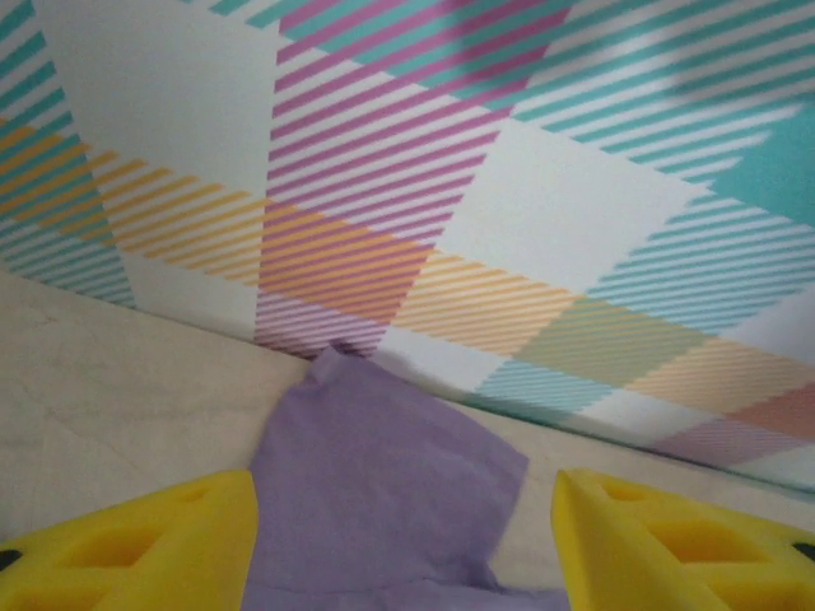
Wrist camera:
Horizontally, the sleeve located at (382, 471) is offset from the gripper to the left.
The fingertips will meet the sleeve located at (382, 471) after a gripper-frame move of 13 mm left, 193 mm down and 205 mm forward.
